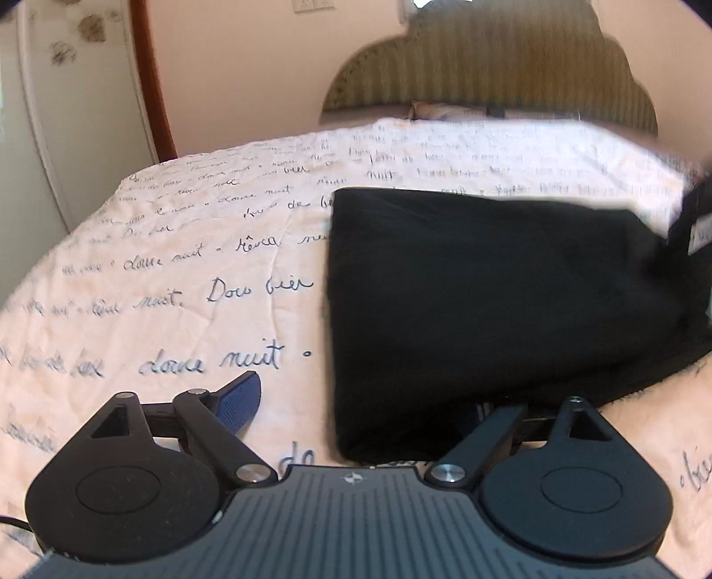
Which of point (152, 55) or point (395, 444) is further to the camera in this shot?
point (152, 55)

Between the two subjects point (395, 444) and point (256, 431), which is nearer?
point (395, 444)

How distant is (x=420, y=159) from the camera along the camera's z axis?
43.4 cm

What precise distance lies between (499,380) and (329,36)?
4.943ft

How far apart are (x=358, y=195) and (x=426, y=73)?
131.6 centimetres

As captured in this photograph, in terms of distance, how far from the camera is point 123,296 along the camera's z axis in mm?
238

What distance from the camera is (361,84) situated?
3.923 ft

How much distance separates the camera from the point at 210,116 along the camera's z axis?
49.11 inches

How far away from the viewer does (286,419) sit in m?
0.15

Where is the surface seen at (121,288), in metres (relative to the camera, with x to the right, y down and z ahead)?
(-0.208, -0.010, 0.247)

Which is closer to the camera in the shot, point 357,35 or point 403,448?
point 403,448

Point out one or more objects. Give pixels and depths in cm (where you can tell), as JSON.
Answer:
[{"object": "black fabric pants", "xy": [490, 303]}, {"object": "white script-printed bedspread", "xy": [178, 267], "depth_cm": 26.2}]

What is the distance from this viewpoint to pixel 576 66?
3.541 feet

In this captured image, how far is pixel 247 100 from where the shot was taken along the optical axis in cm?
122.5

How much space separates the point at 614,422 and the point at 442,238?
5.91 inches

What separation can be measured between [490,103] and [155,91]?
1.55 metres

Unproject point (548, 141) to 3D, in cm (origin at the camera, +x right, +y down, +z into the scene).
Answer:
(39.8, -32.0, 53.2)

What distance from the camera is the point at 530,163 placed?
414 mm
